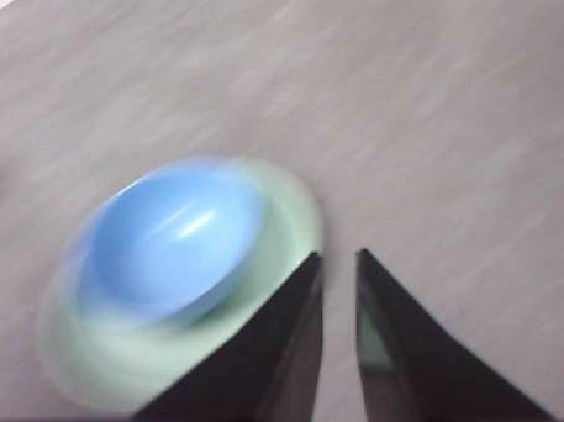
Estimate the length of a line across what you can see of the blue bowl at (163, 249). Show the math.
Actual size ~ 13.3 cm
Edge pixels: (78, 242), (253, 242)
Apparent size = 253 - 78 = 175 px
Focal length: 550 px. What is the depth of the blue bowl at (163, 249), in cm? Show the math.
Depth = focal length * actual size / apparent size = 550 * 13.3 / 175 = 41.8 cm
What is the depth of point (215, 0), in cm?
77.1
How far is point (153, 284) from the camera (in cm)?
44.3
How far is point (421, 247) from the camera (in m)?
0.452
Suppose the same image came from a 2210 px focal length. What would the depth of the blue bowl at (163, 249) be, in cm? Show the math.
Depth = focal length * actual size / apparent size = 2210 * 13.3 / 175 = 168.0 cm
